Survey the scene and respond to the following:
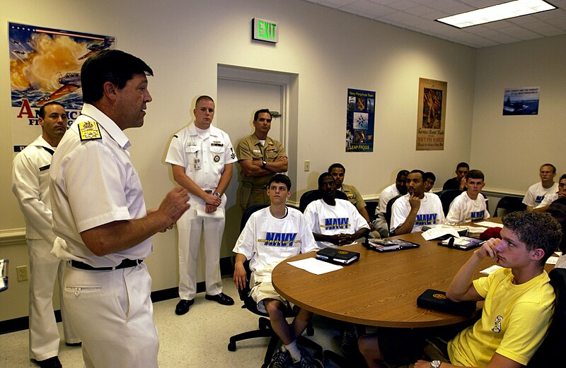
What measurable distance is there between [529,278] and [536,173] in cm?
481

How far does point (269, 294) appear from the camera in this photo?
2.36 m

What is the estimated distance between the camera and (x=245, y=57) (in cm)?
388

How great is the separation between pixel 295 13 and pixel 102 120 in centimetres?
328

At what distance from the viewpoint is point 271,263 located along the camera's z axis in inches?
104

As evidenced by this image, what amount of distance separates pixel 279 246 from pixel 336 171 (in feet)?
5.22

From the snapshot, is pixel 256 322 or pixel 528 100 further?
pixel 528 100

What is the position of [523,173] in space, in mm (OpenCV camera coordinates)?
(3490, -154, 5703)

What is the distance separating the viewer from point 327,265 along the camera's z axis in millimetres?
2318

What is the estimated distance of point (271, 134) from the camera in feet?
14.7

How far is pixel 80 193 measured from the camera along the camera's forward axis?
4.03ft

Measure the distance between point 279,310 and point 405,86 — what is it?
3.97 m

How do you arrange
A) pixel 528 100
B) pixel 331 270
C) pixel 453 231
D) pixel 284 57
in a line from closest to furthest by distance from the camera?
pixel 331 270
pixel 453 231
pixel 284 57
pixel 528 100

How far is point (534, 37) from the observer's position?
5438 mm

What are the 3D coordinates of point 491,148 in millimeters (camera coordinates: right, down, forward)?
(3209, -545, 6062)

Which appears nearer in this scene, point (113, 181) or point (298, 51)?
point (113, 181)

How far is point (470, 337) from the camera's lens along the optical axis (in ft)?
5.69

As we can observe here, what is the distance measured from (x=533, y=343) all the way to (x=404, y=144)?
164 inches

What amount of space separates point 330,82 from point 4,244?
3475 mm

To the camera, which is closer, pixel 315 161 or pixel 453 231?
pixel 453 231

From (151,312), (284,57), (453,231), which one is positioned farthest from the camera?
(284,57)

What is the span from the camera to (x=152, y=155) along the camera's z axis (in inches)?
136

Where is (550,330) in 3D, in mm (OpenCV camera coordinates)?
(973, 533, 1434)
